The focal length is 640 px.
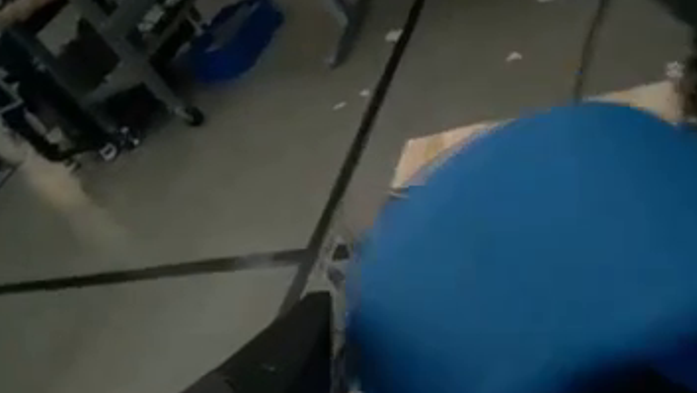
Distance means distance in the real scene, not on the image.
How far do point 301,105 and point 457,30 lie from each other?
82.0cm

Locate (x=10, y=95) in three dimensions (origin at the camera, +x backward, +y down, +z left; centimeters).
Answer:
(-389.2, -60.2, 202.3)

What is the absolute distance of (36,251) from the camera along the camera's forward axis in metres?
3.61

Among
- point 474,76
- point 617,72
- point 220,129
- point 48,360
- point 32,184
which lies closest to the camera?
point 617,72

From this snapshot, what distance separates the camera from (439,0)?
3.09 meters

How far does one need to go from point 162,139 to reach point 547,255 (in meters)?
3.88

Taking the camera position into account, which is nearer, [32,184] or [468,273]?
[468,273]

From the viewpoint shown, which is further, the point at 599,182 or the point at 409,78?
the point at 409,78

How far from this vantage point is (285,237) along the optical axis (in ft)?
7.89

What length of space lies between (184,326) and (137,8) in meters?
1.97

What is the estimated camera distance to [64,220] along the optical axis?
12.213 feet

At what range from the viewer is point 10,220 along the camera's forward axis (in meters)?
4.21

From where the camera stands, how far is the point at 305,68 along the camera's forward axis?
3.40 m

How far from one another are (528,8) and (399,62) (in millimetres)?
595

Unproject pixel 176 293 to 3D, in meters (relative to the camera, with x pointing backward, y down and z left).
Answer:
(-2.546, 0.385, 0.680)

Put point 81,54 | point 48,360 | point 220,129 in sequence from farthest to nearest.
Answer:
point 81,54 > point 220,129 > point 48,360

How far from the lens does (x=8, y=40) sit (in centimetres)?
360.4

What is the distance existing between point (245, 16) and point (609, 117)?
4097mm

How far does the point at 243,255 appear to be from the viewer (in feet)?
8.13

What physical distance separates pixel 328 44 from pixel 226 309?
1.71 metres

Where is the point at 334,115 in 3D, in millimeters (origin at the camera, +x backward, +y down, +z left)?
(-2877, -359, 60)

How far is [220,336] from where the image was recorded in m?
2.20

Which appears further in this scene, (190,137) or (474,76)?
(190,137)
